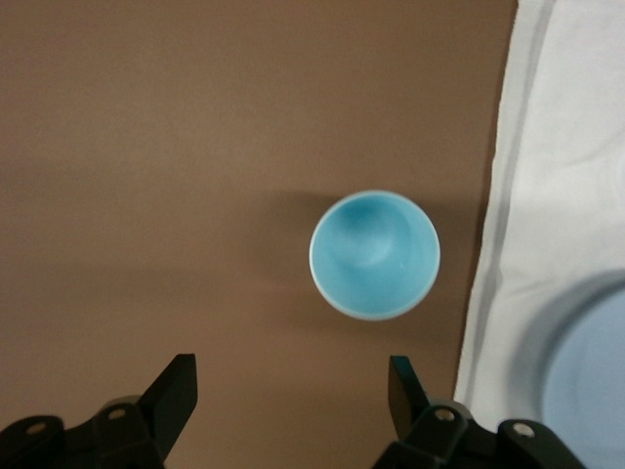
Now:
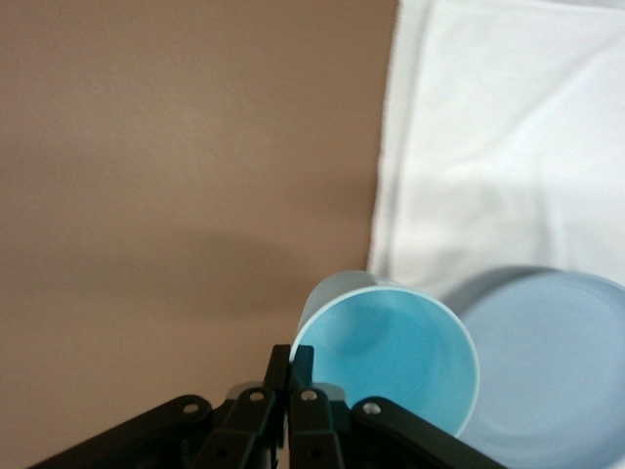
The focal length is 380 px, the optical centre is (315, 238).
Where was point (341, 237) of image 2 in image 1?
[449, 238]
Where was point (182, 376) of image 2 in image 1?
[282, 377]
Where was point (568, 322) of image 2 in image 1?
out of view
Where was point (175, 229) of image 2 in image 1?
[284, 227]
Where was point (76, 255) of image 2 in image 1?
[186, 252]
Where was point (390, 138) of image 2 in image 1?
[502, 138]
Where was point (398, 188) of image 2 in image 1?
[510, 188]
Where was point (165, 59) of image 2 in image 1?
[284, 60]
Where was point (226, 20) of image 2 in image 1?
[345, 22]
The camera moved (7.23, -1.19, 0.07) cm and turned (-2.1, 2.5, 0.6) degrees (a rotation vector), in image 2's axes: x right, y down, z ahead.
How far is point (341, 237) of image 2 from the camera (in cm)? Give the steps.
In image 1: (449, 238)
Lens distortion: small
Without the rotation = (449, 238) rotated by (2.1, -2.5, -0.6) degrees = (431, 223)
Shift in x = 431 - 341 = 90 px
Pixels from centre = 431 - 315 = 116 px
Depth = (focal length * move right - pixels from centre * move ahead) / shift = (380 * 7.23 - 116 * 0.07) / 90 = (2747.4 - 8.12) / 90 = 2739.28 / 90 = 30.4 cm
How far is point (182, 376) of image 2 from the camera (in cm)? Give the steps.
In image 1: (282, 377)
Lens distortion: small
Without the rotation = (282, 377) rotated by (2.1, -2.5, -0.6) degrees = (267, 362)
Shift in x = 267 - 182 = 85 px
Pixels from centre = 267 - 315 = -48 px
Depth = (focal length * move right - pixels from centre * move ahead) / shift = (380 * 7.23 - (-48) * 0.07) / 85 = (2747.4 - (-3.36)) / 85 = 2750.76 / 85 = 32.4 cm
